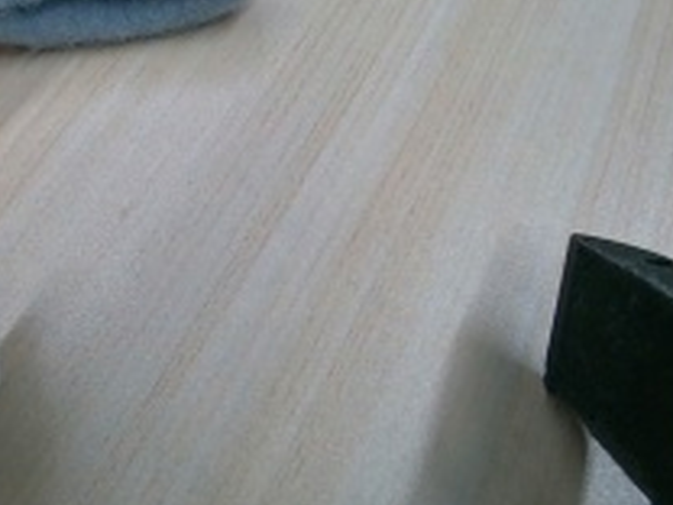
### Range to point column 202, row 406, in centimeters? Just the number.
10.0

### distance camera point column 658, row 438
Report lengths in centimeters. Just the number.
8.1

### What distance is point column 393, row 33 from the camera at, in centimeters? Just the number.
13.7

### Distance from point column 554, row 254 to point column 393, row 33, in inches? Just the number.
2.0

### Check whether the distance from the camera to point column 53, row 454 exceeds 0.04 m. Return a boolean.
true

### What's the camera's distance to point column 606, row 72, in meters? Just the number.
0.140

